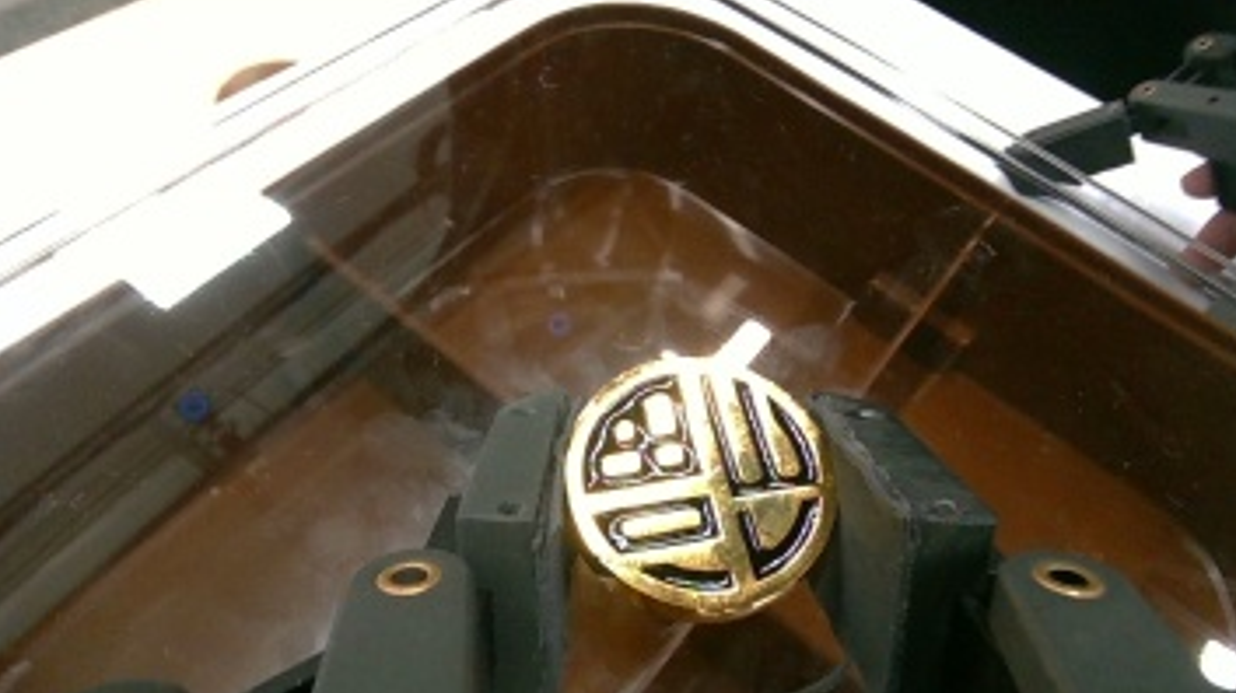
Looking at this photo, what's the depth of the round black-and-gold patterned token? A rough figure will do.
=> It's about 93 millimeters away.
What's the grasp width for the round black-and-gold patterned token? A rough figure will do.
=> Probably around 33 millimeters.
